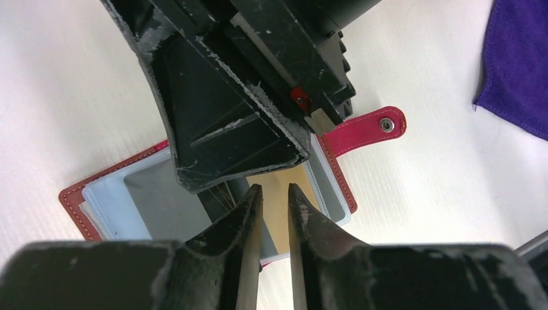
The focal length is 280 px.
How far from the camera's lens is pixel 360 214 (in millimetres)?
205

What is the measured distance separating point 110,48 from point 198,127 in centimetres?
10.1

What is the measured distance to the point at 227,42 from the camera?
0.265 feet

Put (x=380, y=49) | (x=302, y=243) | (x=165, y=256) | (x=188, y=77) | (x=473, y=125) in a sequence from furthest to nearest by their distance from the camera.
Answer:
1. (x=473, y=125)
2. (x=380, y=49)
3. (x=188, y=77)
4. (x=302, y=243)
5. (x=165, y=256)

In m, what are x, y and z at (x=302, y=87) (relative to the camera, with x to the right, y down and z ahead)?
(0.007, -0.019, 0.079)

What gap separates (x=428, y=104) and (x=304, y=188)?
4.92 inches

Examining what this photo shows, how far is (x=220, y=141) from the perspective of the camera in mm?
114

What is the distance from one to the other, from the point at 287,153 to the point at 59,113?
145 millimetres

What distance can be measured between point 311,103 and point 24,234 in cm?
18.0

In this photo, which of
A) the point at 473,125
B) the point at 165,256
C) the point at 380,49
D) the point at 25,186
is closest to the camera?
the point at 165,256

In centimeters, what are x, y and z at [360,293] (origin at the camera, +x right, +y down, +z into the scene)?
(0.9, 1.6, 3.1)

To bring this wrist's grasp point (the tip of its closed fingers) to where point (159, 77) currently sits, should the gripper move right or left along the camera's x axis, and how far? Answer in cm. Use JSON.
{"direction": "left", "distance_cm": 3.9}

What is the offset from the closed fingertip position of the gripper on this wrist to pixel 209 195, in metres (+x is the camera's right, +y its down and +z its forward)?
(-0.040, 0.005, 0.021)

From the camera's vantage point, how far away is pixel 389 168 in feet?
0.689

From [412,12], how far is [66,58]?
0.778 ft

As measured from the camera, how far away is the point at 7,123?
0.154 meters

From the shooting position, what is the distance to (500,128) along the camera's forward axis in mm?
234

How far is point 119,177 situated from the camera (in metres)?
0.159

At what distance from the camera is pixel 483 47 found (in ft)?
0.746

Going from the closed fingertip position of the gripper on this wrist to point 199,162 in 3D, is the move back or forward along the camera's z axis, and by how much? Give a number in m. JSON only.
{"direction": "back", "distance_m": 0.024}

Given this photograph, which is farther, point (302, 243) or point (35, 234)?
point (35, 234)

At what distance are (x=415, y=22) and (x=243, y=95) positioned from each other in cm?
19.2

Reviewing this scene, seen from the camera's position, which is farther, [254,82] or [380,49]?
[380,49]

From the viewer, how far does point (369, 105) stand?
0.205 meters

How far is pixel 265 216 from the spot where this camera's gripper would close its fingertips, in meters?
0.032

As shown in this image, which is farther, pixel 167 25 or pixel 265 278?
pixel 265 278

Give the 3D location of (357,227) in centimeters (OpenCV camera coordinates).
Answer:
(5.8, 5.3, 20.5)
